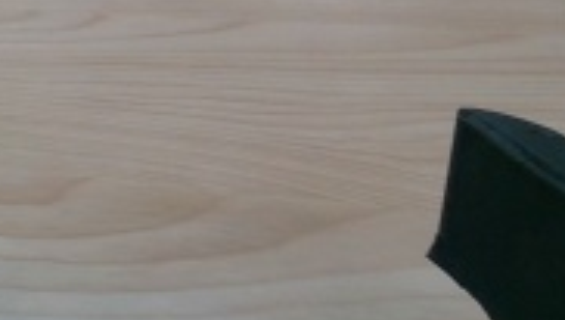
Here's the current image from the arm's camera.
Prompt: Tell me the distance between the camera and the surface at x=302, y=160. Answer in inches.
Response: ~10.0 inches

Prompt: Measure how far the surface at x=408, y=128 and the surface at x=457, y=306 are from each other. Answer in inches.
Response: ~2.8 inches

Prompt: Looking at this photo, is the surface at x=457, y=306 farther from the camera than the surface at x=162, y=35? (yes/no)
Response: no

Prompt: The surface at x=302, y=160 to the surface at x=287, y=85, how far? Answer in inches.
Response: ~1.6 inches

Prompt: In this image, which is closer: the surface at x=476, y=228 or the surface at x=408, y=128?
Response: the surface at x=476, y=228

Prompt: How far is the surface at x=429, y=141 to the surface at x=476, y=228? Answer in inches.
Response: ~6.7 inches

